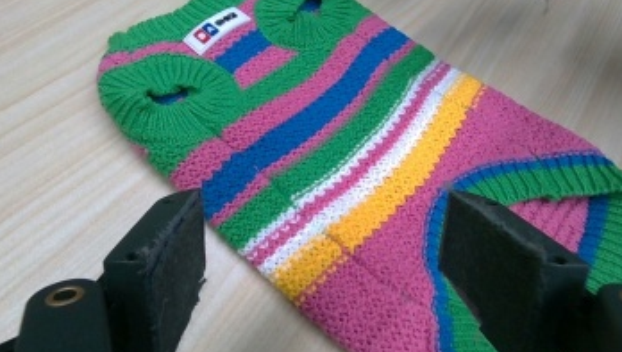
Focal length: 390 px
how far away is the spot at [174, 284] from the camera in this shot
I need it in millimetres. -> About 78 mm
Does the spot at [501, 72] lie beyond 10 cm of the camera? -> Yes
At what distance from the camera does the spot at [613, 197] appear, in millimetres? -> About 195 mm
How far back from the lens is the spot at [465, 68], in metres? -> About 0.242 m
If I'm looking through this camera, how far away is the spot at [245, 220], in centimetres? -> About 16.3 cm
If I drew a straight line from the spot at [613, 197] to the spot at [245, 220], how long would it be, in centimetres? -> About 17.8 cm
